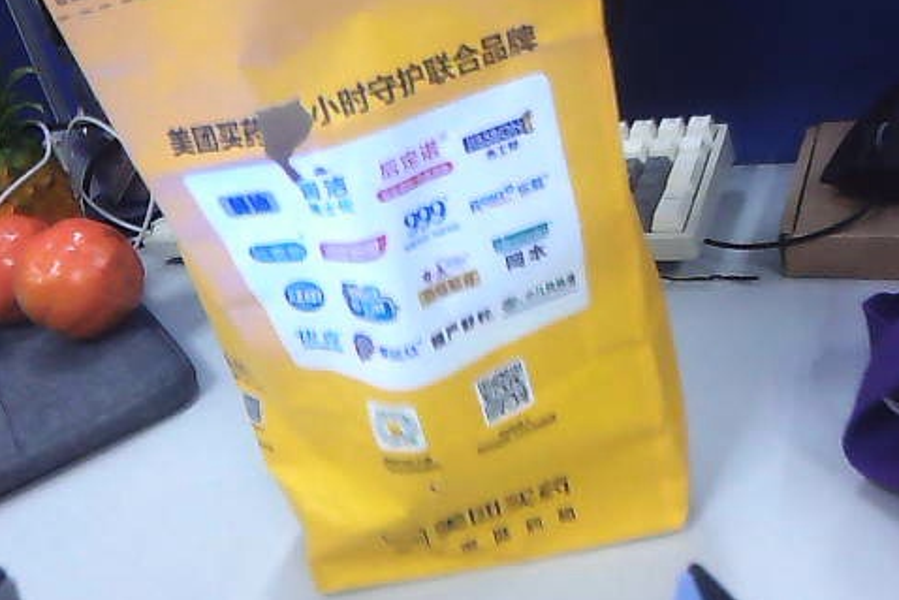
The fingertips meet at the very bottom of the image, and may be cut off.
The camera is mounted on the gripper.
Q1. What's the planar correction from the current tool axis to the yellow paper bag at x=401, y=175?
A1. 0.2 centimeters to the left, 2.9 centimeters down

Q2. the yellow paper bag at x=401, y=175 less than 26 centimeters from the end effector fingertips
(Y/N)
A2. Y

